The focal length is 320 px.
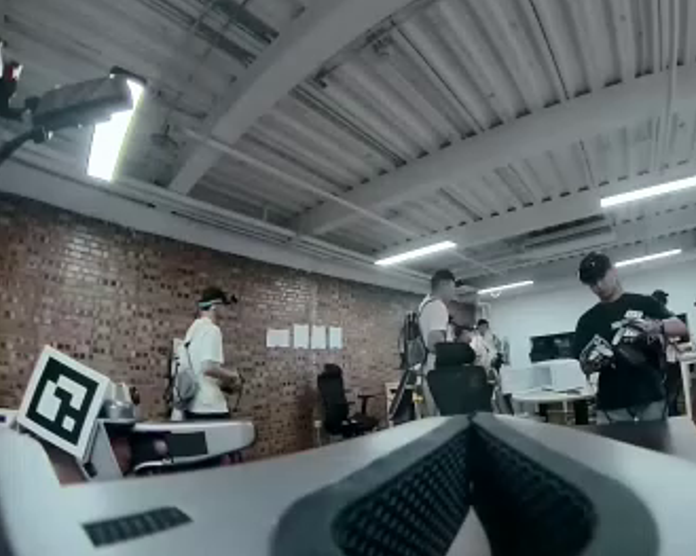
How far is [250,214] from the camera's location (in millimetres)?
4206

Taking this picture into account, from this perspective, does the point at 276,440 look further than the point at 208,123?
Yes

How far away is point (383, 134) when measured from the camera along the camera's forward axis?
2626 mm

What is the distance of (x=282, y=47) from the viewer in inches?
61.78

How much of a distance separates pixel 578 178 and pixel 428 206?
1.87 m

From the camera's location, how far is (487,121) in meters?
2.27

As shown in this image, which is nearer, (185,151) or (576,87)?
(576,87)

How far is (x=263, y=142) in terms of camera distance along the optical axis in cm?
287.4

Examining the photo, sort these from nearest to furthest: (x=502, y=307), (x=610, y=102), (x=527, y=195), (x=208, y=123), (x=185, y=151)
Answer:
(x=610, y=102)
(x=208, y=123)
(x=185, y=151)
(x=527, y=195)
(x=502, y=307)

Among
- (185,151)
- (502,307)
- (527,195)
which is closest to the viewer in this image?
(185,151)

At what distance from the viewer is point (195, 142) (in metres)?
2.49

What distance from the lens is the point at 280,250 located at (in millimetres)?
4354

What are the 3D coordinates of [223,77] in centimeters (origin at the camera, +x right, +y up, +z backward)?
(-96.7, 137.3, -211.7)

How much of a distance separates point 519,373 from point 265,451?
300.3 cm

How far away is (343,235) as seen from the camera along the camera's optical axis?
4842 mm

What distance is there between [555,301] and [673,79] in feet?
14.34

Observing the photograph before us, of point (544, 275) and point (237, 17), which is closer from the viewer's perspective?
point (237, 17)

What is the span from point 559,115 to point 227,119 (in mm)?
2374

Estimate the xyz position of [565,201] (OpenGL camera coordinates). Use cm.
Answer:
(257.4, 94.1, -315.7)

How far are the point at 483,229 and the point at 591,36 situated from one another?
2.93 m

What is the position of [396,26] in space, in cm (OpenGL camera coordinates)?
(18.1, 147.0, -157.5)

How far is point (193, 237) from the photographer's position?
11.935 ft

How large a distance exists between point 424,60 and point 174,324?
131.26 inches
